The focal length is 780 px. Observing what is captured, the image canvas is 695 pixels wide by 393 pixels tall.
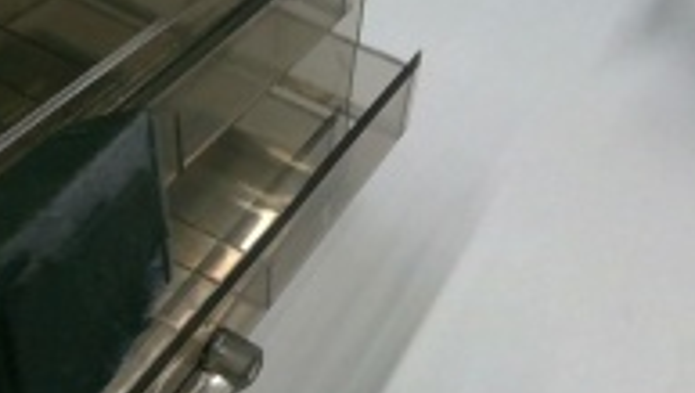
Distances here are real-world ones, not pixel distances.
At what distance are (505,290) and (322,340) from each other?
6.3cm

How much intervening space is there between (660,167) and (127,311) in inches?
10.22

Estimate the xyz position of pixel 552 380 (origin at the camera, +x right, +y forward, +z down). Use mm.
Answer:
(62, 232, 55)

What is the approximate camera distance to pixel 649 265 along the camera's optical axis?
0.267 meters

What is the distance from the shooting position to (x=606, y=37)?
35.9cm

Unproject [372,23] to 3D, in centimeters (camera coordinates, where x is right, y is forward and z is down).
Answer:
(1.2, 34.8, -7.7)

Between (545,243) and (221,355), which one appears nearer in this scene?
(221,355)

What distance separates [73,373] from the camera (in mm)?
80

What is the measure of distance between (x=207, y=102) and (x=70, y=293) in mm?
98

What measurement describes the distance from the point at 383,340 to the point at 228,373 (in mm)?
82

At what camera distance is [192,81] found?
163 millimetres

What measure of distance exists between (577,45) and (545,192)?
0.333ft

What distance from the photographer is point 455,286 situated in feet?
0.831

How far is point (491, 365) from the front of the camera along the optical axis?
0.234 meters

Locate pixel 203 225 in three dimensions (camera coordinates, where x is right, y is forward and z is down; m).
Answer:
(-0.035, 0.198, 0.007)

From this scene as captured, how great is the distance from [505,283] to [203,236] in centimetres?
10.6

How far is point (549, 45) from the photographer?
35.1cm

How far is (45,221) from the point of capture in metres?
0.076

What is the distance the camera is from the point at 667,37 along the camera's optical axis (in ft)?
1.194
